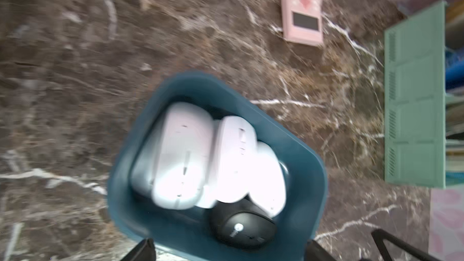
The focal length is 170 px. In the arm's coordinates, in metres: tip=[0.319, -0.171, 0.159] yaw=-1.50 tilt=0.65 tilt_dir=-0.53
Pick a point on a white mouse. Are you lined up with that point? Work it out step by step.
White mouse: at (183, 155)
Spot straight below the gripper: (192, 206)
Offset right in the picture ≈ -0.011 m
Offset up in the picture ≈ 0.051 m
Picture right, in the arm's axes = (cos(yaw), sin(yaw)) = (cos(-1.50), sin(-1.50)) = (0.071, -0.997)
Picture up, in the arm's axes = (-sin(yaw), cos(yaw)) = (0.997, 0.071)
Move = offset right × picture right + offset up × picture up = -0.011 × (0.071, -0.997) + 0.051 × (0.997, 0.071) = (0.050, 0.015) m
Target = tip + move = (0.319, -0.171) + (0.050, 0.015) = (0.369, -0.156) m
Length of the move = √(0.050² + 0.015²) = 0.052 m
Lined up (within 0.02 m)? 0.052 ≥ 0.02, so no
